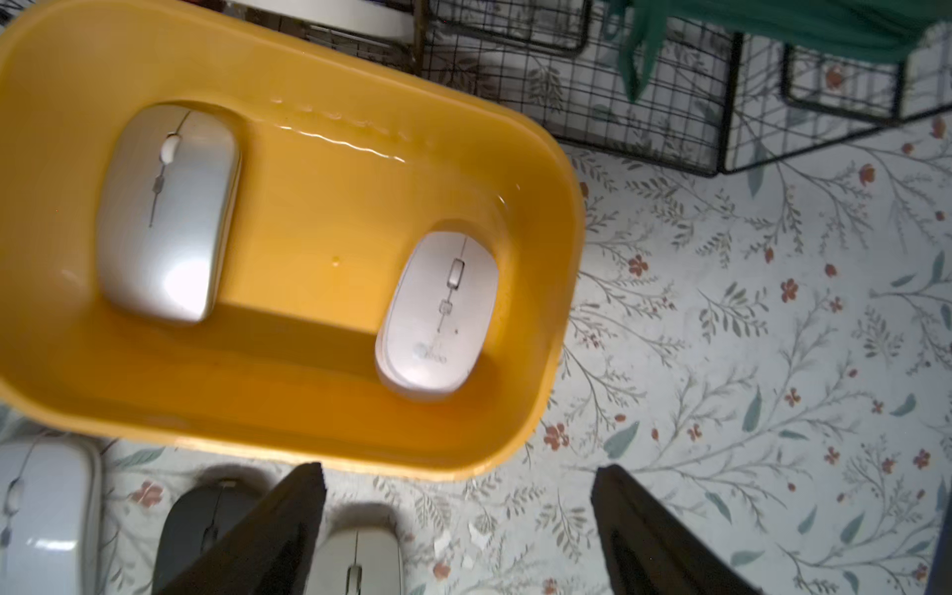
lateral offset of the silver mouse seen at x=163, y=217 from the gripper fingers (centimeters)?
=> Left: 15.2 centimeters.
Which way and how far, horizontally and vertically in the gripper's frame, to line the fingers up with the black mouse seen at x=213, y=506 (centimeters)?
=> Left: 14.7 centimeters, down: 10.5 centimeters.
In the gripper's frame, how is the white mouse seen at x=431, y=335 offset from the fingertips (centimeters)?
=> Left: 2.0 centimeters, down: 2.1 centimeters, forward: 10.2 centimeters.
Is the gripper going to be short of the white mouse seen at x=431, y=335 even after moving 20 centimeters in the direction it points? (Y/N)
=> N.
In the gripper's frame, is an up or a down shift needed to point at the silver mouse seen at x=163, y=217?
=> Up.
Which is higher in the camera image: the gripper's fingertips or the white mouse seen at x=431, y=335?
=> The white mouse seen at x=431, y=335.
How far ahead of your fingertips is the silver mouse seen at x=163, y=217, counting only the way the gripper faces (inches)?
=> 4.0 inches.
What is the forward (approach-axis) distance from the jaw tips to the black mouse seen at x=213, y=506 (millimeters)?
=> 59 millimeters.
